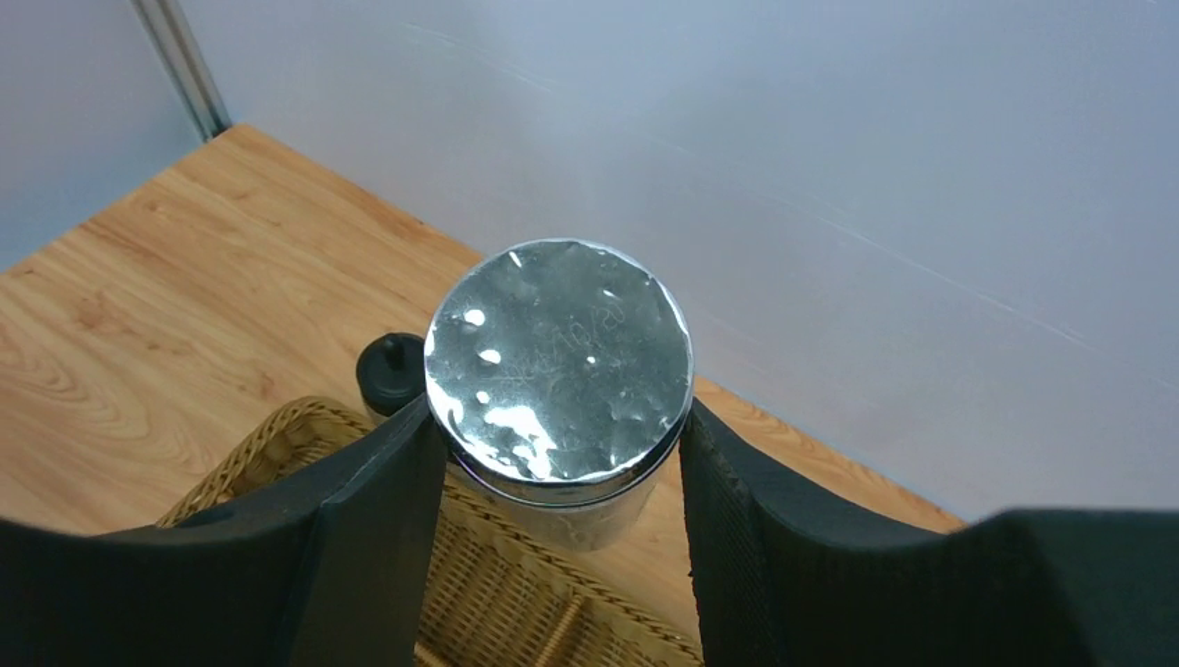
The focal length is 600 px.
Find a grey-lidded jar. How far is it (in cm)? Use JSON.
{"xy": [558, 343], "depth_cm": 12.2}
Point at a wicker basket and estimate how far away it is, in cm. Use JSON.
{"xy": [517, 610], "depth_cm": 45.7}
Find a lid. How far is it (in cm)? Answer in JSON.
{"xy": [391, 371], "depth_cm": 44.3}
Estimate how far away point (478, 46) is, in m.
0.453
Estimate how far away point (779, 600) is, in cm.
6.4
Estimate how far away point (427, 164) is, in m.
0.590
